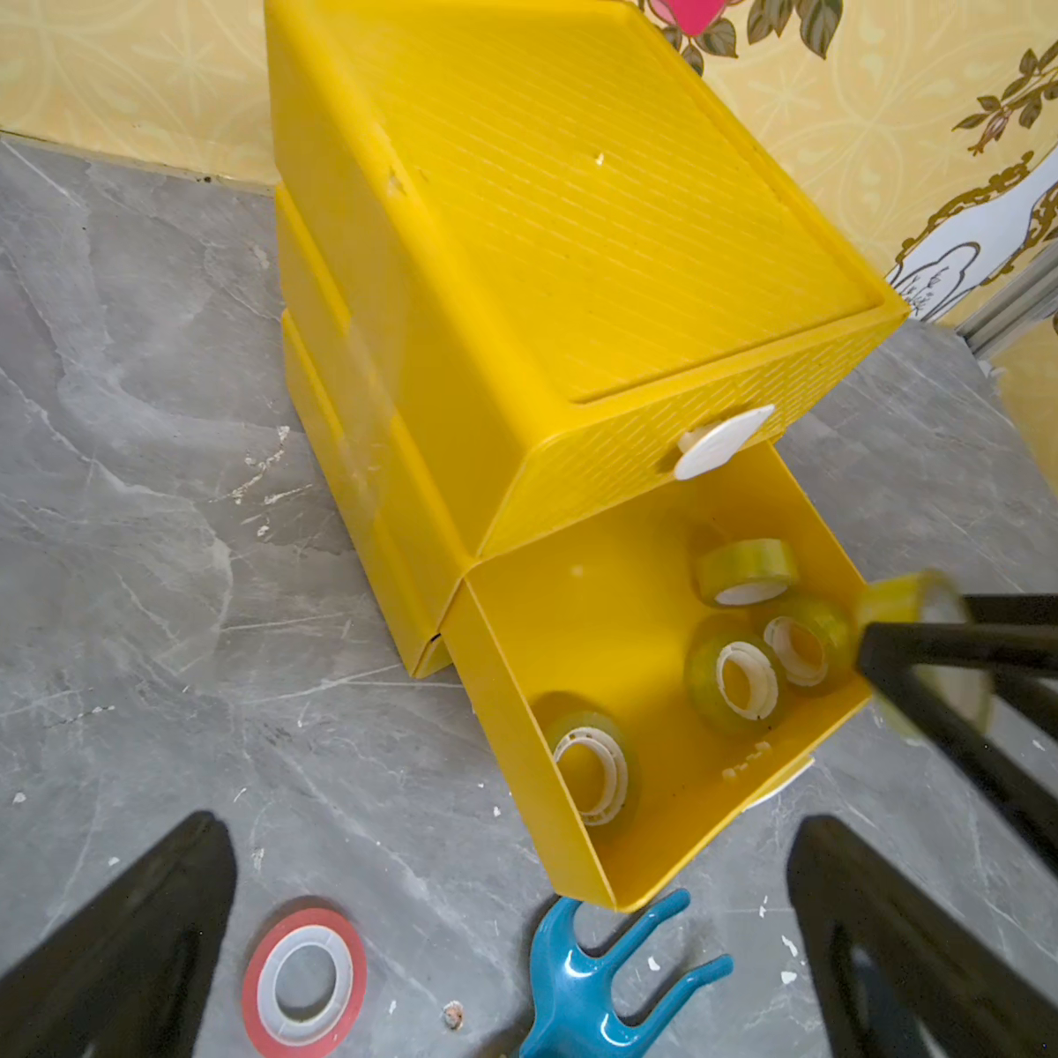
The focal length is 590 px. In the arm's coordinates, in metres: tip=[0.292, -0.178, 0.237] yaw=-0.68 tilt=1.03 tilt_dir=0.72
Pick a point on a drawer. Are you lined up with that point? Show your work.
Drawer: pixel (577, 619)
Where the gripper would land, going straight down: (368, 876)
Offset right in the image ≈ 0.085 m
Offset up in the image ≈ 0.105 m
Image right, in the arm's axes = (cos(yaw), sin(yaw)) = (cos(-0.68), sin(-0.68)) = (0.778, -0.629)
Image up, in the arm's axes = (-sin(yaw), cos(yaw)) = (0.629, 0.778)
Move = offset right × image right + offset up × image up = 0.085 × (0.778, -0.629) + 0.105 × (0.629, 0.778) = (0.132, 0.028) m
Goal = tip + move = (0.292, -0.178) + (0.132, 0.028) = (0.424, -0.150) m
Length of the move = √(0.132² + 0.028²) = 0.135 m
Lined up (within 0.02 m)? 0.135 ≥ 0.02, so no
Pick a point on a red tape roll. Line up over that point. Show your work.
Red tape roll: pixel (313, 931)
Where the gripper would land, going straight down: (368, 876)
Offset right in the image ≈ -0.022 m
Offset up in the image ≈ -0.020 m
Image right, in the arm's axes = (cos(yaw), sin(yaw)) = (cos(-0.68), sin(-0.68)) = (0.778, -0.629)
Image up, in the arm's axes = (-sin(yaw), cos(yaw)) = (0.629, 0.778)
Move = offset right × image right + offset up × image up = -0.022 × (0.778, -0.629) + (-0.020) × (0.629, 0.778) = (-0.030, -0.002) m
Goal = tip + move = (0.292, -0.178) + (-0.030, -0.002) = (0.262, -0.180) m
Length of the move = √((-0.030)² + (-0.002)²) = 0.030 m
Lined up before the move (within 0.02 m)? 0.030 ≥ 0.02, so no
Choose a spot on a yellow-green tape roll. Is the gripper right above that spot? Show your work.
Yellow-green tape roll: pixel (748, 570)
Where the gripper would land, going straight down: (368, 876)
Offset right in the image ≈ 0.163 m
Offset up in the image ≈ 0.124 m
Image right, in the arm's axes = (cos(yaw), sin(yaw)) = (cos(-0.68), sin(-0.68)) = (0.778, -0.629)
Image up, in the arm's axes = (-sin(yaw), cos(yaw)) = (0.629, 0.778)
Move = offset right × image right + offset up × image up = 0.163 × (0.778, -0.629) + 0.124 × (0.629, 0.778) = (0.205, -0.006) m
Goal = tip + move = (0.292, -0.178) + (0.205, -0.006) = (0.497, -0.184) m
Length of the move = √(0.205² + (-0.006)²) = 0.205 m
Lined up (within 0.02 m)? 0.205 ≥ 0.02, so no
